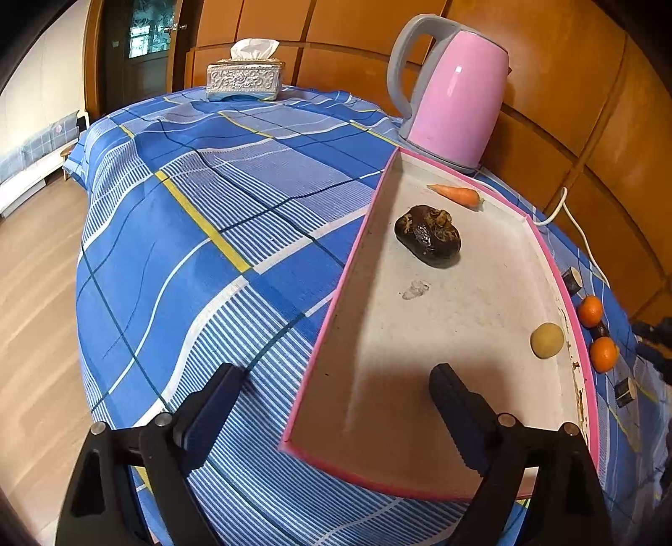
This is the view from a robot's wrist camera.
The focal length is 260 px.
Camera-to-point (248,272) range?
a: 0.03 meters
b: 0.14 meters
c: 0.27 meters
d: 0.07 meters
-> b
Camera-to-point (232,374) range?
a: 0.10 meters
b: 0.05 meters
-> a
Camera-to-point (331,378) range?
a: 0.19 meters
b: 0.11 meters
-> b
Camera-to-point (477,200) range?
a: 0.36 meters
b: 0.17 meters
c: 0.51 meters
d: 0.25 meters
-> d
